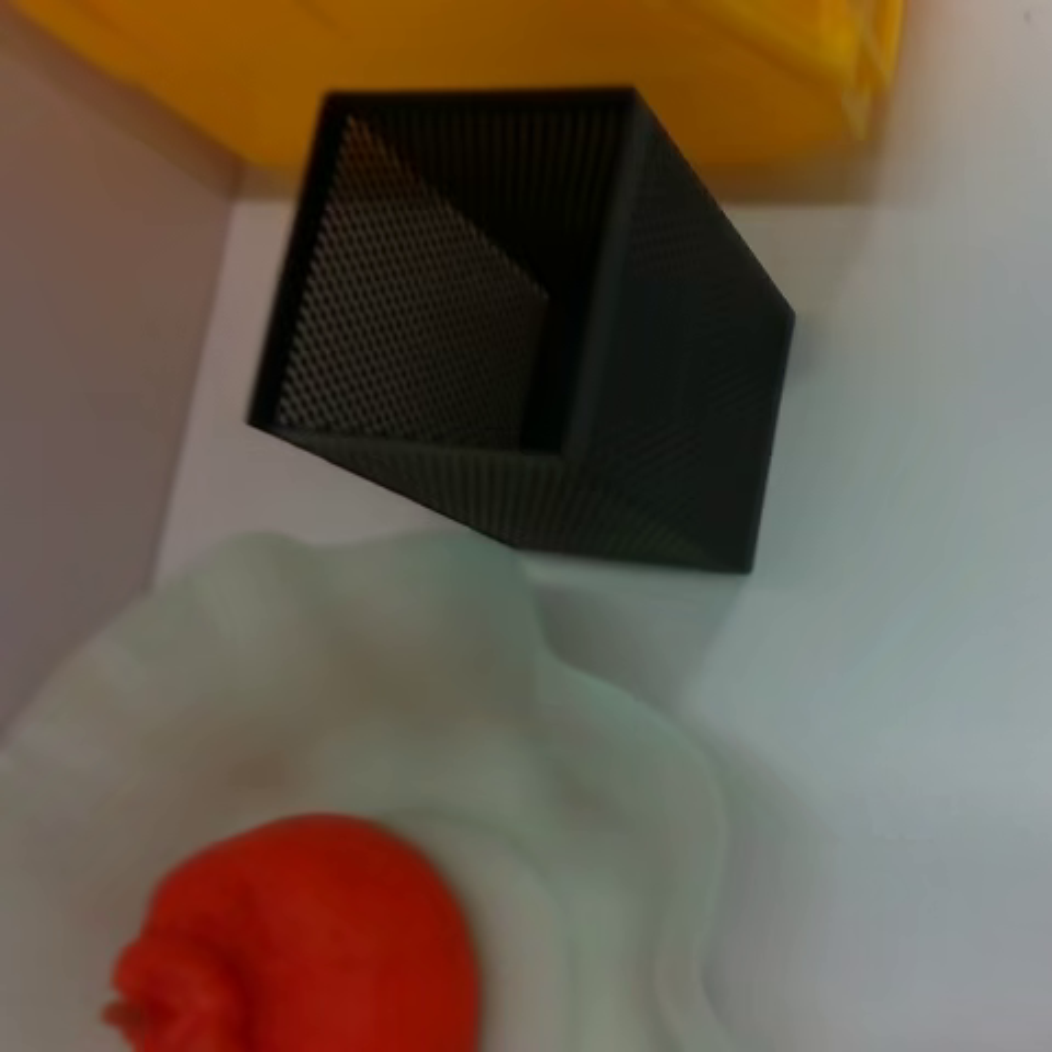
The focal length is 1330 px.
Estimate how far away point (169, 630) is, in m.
0.361
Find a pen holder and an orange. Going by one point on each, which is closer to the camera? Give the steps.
Pen holder: pixel (527, 417), depth ≈ 36.3 cm
Orange: pixel (299, 958), depth ≈ 29.9 cm
Compare the depths: 29.9 < 36.3
Answer: orange
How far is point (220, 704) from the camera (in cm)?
36.6
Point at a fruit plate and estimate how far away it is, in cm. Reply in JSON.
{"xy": [559, 803], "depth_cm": 33.3}
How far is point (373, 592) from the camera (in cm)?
32.1
